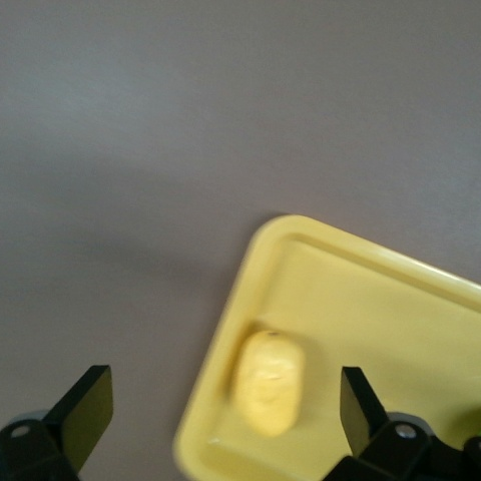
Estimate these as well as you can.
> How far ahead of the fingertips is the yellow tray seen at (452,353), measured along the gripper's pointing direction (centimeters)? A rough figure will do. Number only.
16
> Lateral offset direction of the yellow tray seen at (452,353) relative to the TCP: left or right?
right
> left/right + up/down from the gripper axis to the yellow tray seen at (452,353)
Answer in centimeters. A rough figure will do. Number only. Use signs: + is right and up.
[18, -5]
